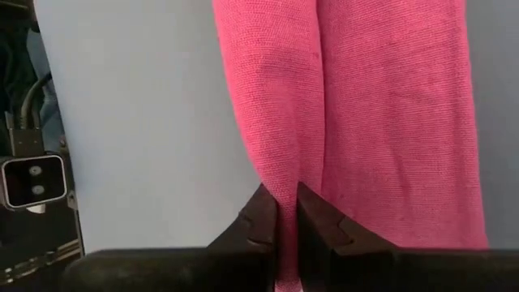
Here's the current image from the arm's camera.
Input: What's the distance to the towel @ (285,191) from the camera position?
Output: 9.2 centimeters
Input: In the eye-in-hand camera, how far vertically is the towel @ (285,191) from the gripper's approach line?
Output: 0.9 centimeters up
